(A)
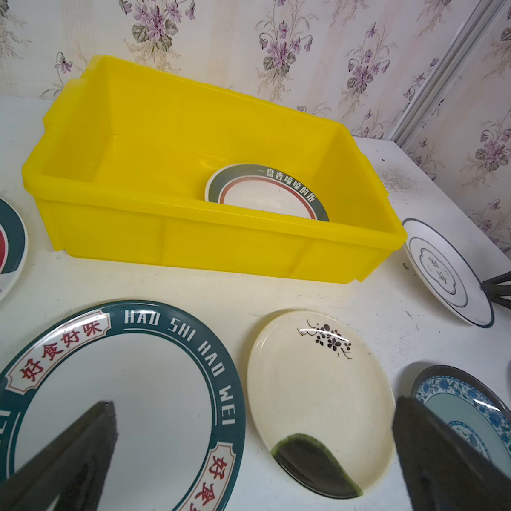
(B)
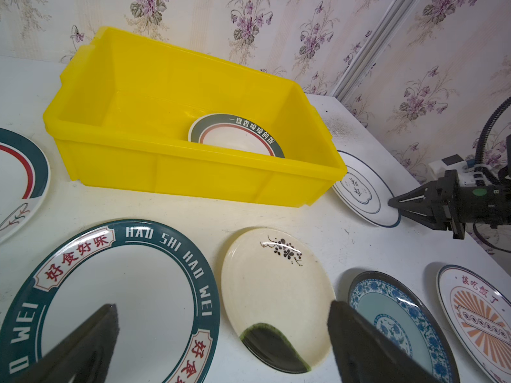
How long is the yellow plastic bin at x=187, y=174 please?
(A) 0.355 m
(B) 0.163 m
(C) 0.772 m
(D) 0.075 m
(A) 0.355 m
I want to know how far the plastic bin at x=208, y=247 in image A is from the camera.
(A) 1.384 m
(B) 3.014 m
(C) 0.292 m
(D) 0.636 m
(C) 0.292 m
